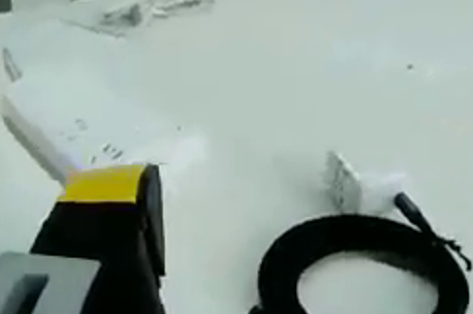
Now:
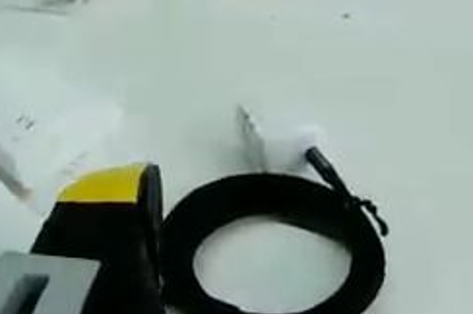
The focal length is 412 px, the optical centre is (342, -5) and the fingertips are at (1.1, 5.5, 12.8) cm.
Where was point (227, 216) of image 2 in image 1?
[324, 250]
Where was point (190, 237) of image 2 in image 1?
[292, 267]
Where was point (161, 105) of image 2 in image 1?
[238, 138]
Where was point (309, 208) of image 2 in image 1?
[398, 246]
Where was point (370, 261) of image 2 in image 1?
[455, 293]
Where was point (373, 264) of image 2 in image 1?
[457, 296]
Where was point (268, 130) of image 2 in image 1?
[364, 177]
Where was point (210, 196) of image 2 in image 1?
[307, 233]
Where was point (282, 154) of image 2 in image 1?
[374, 198]
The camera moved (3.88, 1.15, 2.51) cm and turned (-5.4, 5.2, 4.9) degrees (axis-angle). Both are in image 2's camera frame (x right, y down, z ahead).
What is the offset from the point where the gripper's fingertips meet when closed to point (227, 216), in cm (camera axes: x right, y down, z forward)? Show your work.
Match in image 1: (324, 250)
Lens distortion: too large to triangulate
Estimated depth ≈ 17.1 cm
Right of the camera ≈ -5.5 cm
Down from the camera ≈ 10.6 cm
From the fingertips = (right, down, depth) − fingertips = (-5.5, 10.6, 17.1) − (1.1, 5.5, 12.8) = (-6.6, 5.1, 4.3) cm
Between the fingers? no
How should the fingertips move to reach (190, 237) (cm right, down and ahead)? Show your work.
Match in image 1: (292, 267)
Lens distortion: too large to triangulate
Estimated depth ≈ 15.2 cm
Right of the camera ≈ -6.8 cm
Down from the camera ≈ 10.8 cm
From the fingertips = (right, down, depth) − fingertips = (-6.8, 10.8, 15.2) − (1.1, 5.5, 12.8) = (-7.9, 5.3, 2.4) cm
Between the fingers? no
